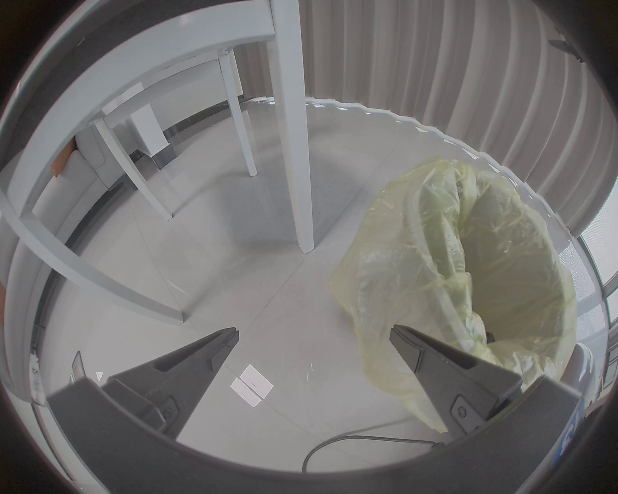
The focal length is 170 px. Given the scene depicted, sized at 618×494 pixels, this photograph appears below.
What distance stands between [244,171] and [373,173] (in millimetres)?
472

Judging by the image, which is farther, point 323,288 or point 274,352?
point 323,288

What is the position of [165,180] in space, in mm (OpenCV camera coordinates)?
(-714, -329, 625)

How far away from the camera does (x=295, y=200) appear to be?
24.8 cm

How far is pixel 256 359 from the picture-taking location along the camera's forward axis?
258mm

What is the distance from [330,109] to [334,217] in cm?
113.5

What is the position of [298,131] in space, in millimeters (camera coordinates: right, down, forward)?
(-13, -128, 161)

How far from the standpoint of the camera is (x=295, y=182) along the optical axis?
216mm

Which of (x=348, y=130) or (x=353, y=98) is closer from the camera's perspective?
(x=348, y=130)

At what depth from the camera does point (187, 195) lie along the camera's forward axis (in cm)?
53.0

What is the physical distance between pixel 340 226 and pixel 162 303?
48.9cm

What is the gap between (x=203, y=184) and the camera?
1.820 ft

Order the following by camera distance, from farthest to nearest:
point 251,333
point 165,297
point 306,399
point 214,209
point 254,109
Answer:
1. point 254,109
2. point 214,209
3. point 165,297
4. point 251,333
5. point 306,399

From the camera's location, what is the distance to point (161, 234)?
436mm

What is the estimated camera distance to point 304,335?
0.918 ft

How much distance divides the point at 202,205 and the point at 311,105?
1.27m

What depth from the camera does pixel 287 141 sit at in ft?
0.56

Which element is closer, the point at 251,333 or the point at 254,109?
the point at 251,333

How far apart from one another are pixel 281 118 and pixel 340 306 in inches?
12.27

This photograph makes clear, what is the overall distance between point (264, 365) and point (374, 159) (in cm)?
72.8

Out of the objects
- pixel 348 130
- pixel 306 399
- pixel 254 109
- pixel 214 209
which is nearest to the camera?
pixel 306 399

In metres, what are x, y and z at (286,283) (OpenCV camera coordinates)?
(-0.048, 0.075, 0.335)

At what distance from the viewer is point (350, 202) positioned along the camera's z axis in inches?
17.79
